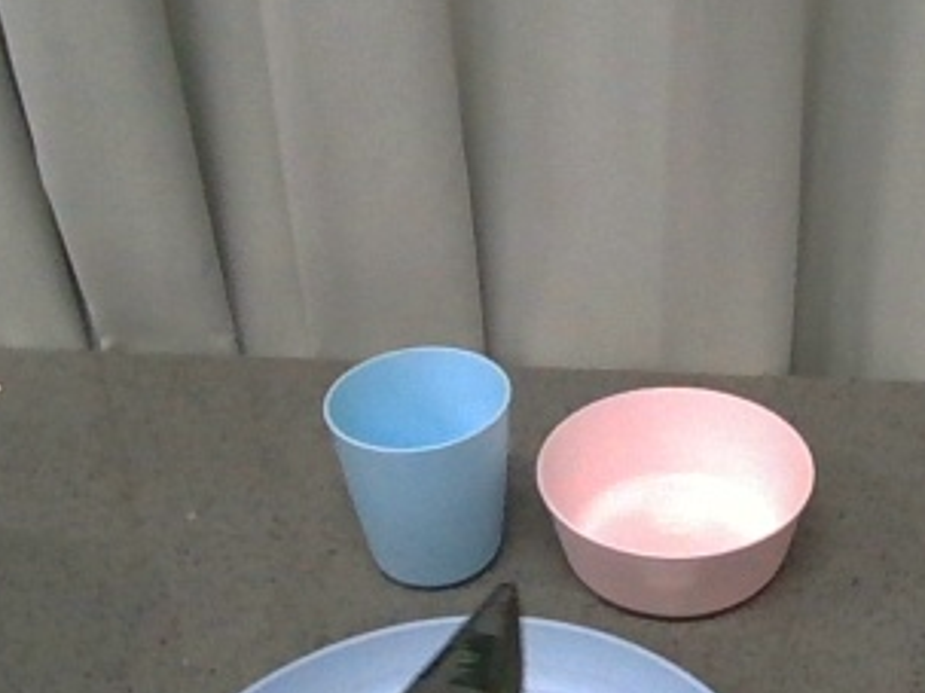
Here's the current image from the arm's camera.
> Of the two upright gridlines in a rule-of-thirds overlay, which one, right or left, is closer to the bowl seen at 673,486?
right
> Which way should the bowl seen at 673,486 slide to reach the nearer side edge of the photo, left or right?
right
